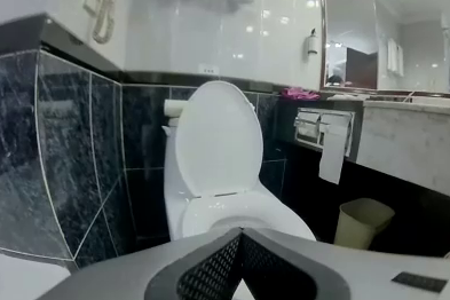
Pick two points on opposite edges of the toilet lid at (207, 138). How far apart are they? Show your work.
Actual size ≈ 34.1 cm
Edges: (176, 143), (260, 132)
Size in pixels = √((260 - 176)² + (143 - 132)²) = 85 px
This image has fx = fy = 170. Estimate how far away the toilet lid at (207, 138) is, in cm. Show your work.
Depth = focal length · actual size / size in pixels = 170 · 34.1 / 85 = 68.2 cm
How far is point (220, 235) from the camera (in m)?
0.096
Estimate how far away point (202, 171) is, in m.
0.630
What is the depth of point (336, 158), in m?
0.627
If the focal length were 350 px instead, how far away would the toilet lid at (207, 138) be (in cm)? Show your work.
Depth = focal length · actual size / size in pixels = 350 · 34.1 / 85 = 140.4 cm
